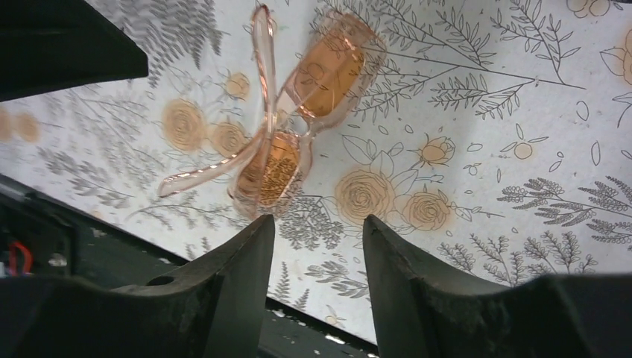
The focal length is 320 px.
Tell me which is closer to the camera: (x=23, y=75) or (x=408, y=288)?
(x=408, y=288)

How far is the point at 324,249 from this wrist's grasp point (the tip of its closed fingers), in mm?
92

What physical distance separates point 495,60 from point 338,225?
0.138 meters

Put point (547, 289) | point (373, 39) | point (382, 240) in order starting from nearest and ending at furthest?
1. point (547, 289)
2. point (382, 240)
3. point (373, 39)

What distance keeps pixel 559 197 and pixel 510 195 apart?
0.025 m

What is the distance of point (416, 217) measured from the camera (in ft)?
0.691

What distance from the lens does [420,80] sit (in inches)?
7.47

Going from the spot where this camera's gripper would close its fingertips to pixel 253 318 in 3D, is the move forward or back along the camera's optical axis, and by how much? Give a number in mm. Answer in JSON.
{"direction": "back", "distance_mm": 44}

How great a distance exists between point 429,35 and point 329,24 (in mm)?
60

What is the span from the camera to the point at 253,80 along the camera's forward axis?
22.0 cm

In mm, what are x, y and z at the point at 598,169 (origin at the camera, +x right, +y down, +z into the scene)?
(153, -7, 174)

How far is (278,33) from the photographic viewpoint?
207 mm

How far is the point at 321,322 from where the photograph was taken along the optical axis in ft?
0.831

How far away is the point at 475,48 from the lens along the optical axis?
0.177m

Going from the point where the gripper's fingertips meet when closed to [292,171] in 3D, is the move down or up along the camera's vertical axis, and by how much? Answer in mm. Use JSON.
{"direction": "up", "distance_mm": 26}

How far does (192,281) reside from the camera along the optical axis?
7.4cm

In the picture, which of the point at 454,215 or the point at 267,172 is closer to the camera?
the point at 454,215

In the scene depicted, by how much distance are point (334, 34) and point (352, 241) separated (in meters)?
0.137

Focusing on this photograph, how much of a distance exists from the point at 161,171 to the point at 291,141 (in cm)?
11.9

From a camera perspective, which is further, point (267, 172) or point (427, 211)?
point (267, 172)

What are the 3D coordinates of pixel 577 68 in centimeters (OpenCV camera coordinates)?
(13.4, -6.0, 16.6)

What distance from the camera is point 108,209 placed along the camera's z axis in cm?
29.2

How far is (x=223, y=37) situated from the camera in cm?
21.9

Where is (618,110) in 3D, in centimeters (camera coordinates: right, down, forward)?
(15.5, -3.8, 16.6)

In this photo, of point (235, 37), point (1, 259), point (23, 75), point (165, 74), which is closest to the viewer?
point (23, 75)

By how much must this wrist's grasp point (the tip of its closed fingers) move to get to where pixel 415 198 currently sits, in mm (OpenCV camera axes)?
(63, -8, 58)

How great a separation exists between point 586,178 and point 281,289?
0.702 feet
